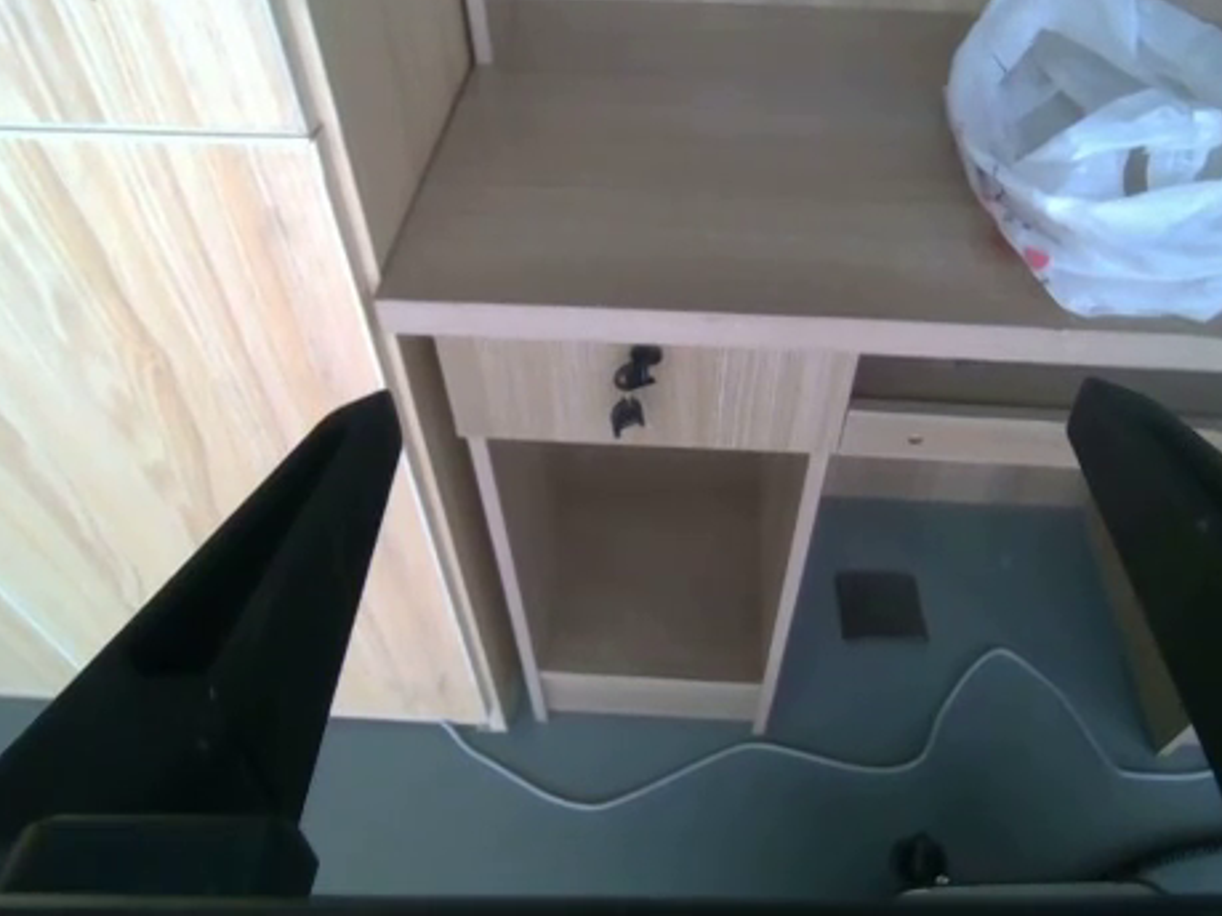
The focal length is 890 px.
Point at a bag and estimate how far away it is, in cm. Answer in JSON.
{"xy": [1124, 121], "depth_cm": 48.0}
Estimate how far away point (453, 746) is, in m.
1.012
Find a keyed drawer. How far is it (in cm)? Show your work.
Location: (533, 387)
Edge pixels: (449, 386), (845, 404)
Apparent size = √((845 − 449)² + (404 − 386)²) = 396 px
Actual size ≈ 27.3 cm
Distance from the camera = focal length × actual size ÷ apparent size = 890 × 27.3 ÷ 396 = 61.4 cm
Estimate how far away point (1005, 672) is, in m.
1.082
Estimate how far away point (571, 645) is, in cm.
97.4
